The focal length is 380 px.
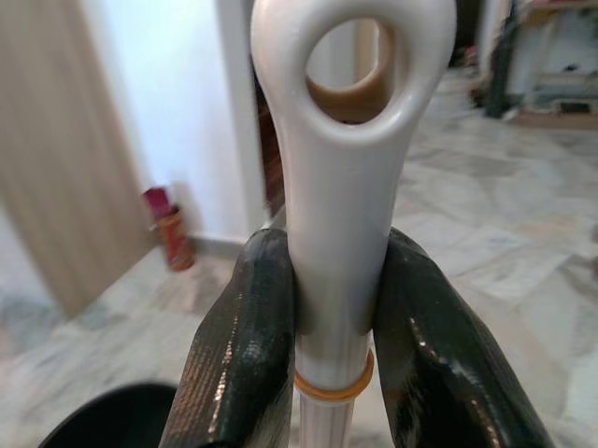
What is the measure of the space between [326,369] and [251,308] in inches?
1.64

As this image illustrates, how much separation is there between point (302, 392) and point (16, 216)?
1.074 m

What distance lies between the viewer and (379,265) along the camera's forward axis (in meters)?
0.078

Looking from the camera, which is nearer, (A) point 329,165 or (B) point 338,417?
(A) point 329,165

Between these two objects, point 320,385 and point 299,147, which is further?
point 320,385

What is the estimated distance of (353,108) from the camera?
0.069 m

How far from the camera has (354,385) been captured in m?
0.103

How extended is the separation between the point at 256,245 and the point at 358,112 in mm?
34

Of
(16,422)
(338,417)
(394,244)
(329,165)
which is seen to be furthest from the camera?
(16,422)

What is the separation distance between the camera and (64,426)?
1.933 ft

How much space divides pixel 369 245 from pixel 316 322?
0.96 inches

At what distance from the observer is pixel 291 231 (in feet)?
0.245

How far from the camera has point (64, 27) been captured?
3.155ft

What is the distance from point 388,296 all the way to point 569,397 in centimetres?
106.8

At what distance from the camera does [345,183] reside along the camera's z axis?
0.064 metres

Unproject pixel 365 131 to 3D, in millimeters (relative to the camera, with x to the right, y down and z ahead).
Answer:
(10, -15, 61)

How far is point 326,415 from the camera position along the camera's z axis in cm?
11.6

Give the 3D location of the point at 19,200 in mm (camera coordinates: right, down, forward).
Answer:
(-687, -54, 917)

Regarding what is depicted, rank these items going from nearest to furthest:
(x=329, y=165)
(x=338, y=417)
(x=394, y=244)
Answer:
(x=329, y=165), (x=394, y=244), (x=338, y=417)

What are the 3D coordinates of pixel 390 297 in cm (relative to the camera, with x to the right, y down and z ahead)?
(1.7, 1.5, 7.4)

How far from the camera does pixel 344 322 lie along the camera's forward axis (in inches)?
3.33

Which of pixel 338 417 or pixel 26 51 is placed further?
pixel 26 51
